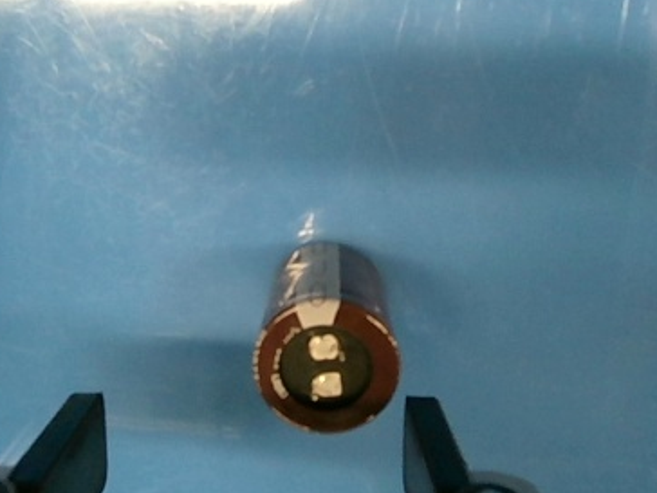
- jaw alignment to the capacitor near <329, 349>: 1.7 centimetres to the right, 3.0 centimetres up
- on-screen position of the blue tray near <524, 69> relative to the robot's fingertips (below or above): above
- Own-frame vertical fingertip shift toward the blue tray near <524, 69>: up
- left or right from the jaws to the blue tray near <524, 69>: right
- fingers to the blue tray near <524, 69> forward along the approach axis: 1.4 centimetres
